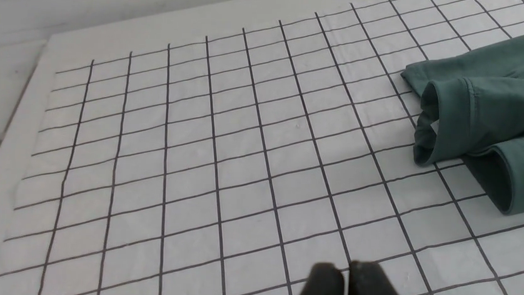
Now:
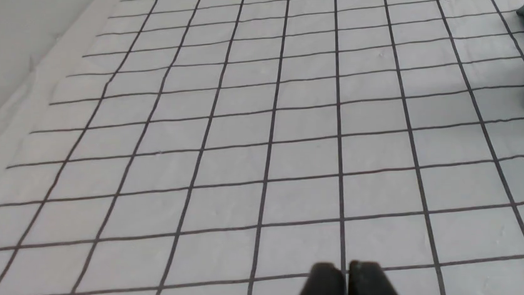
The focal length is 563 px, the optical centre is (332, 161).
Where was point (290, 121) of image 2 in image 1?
[232, 199]
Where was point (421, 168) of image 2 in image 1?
[343, 229]
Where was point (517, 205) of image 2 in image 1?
[416, 252]
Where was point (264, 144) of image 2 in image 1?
[215, 224]
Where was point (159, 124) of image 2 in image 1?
[120, 217]
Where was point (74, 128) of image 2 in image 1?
[44, 230]
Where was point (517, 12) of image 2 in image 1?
[401, 74]
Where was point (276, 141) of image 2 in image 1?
[224, 220]
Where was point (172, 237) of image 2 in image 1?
out of view
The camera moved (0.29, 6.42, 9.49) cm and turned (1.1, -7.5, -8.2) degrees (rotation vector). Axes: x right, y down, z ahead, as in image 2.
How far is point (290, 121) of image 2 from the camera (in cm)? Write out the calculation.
Match in image 1: (232, 199)
Lens distortion: small
Corrected for the turn = (232, 199) rotated by (-1.1, 7.5, 8.2) degrees = (301, 200)
Disparity in y = 200 - 121 = 79 px
Pixels from centre = 200 - 161 = 39 px
Depth = (focal length × move down - pixels from centre × move ahead) / disparity = (563 × 6.42 - 39 × 9.49) / 79 = (3614.46 - 370.11) / 79 = 3244.35 / 79 = 41.1 cm
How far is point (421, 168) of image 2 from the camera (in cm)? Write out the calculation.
Match in image 1: (343, 229)
Lens distortion: small
Corrected for the turn = (343, 229) rotated by (-1.1, 7.5, 8.2) degrees = (406, 247)
Disparity in y = 247 - 168 = 79 px
Pixels from centre = 247 - 161 = 86 px
Depth = (focal length × move down - pixels from centre × move ahead) / disparity = (563 × 6.42 - 86 × 9.49) / 79 = (3614.46 - 816.14) / 79 = 2798.32 / 79 = 35.4 cm
